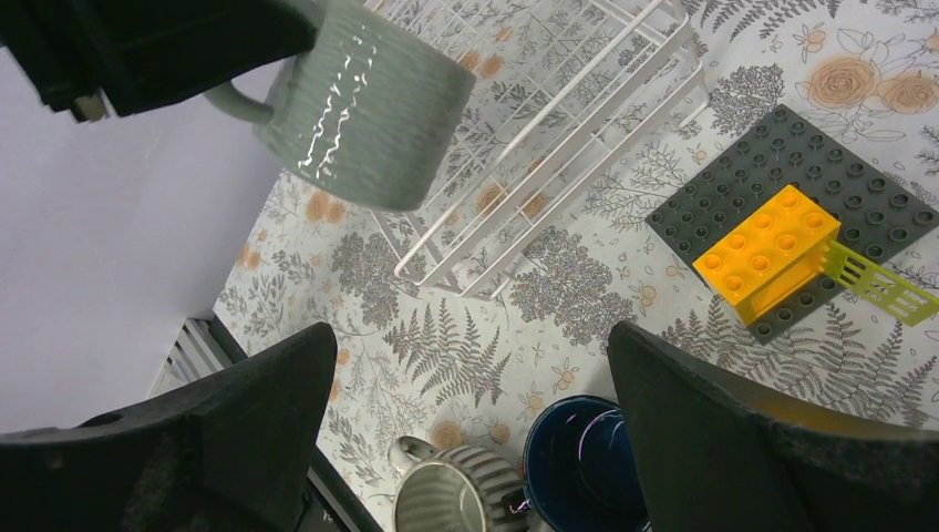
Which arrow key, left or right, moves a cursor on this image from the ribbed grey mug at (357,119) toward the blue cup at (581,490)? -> Right.
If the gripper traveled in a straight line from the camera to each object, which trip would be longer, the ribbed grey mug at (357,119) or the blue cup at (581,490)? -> The blue cup.
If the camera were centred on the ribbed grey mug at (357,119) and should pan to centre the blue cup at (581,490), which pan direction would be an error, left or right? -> Left.
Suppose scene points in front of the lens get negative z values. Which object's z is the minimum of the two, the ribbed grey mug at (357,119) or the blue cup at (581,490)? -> The blue cup.
